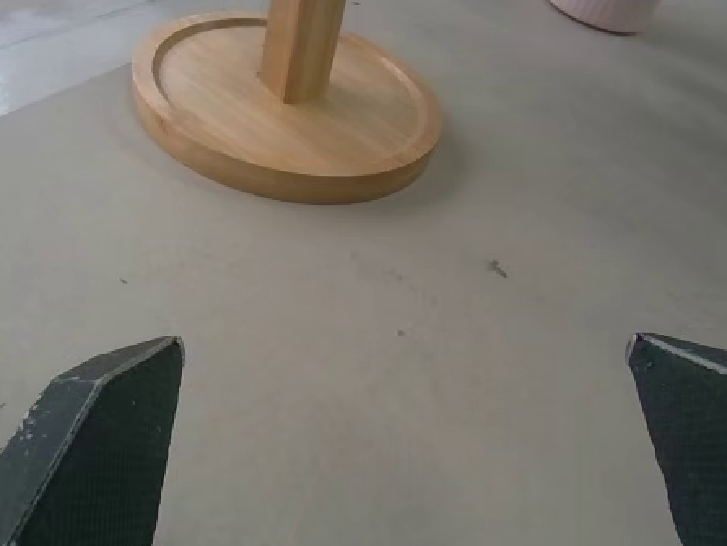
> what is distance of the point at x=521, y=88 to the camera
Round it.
34 centimeters.
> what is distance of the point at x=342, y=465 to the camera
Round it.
15 centimeters.
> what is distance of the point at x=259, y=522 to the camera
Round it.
14 centimeters.
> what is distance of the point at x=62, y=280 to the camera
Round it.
18 centimeters.
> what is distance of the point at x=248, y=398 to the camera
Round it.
16 centimeters.
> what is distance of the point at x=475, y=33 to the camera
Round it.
38 centimeters.
